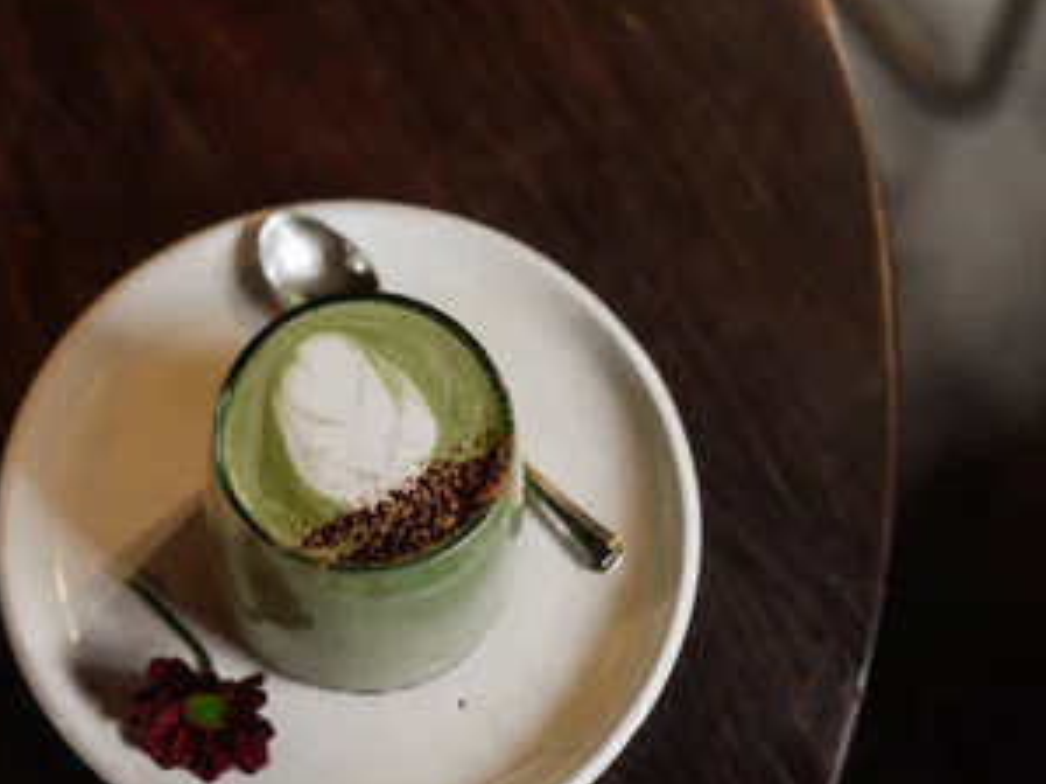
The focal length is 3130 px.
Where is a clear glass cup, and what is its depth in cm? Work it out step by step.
Pixel: (365, 600)
Edge pixels: (355, 687), (383, 292)
Size in pixels = √((383 − 355)² + (687 − 292)²) = 396 px
Actual size ≈ 9.5 cm
Depth = focal length × actual size ÷ size in pixels = 3130 × 9.5 ÷ 396 = 75.1 cm
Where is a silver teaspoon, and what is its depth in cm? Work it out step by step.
Pixel: (351, 274)
Edge pixels: (267, 218), (617, 561)
Size in pixels = √((617 − 267)² + (561 − 218)²) = 490 px
Actual size ≈ 12.9 cm
Depth = focal length × actual size ÷ size in pixels = 3130 × 12.9 ÷ 490 = 82.4 cm
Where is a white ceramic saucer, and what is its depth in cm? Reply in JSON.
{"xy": [341, 743], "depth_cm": 77.6}
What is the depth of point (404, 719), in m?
0.78
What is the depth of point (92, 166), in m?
0.86
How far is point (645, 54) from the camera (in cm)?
88.3
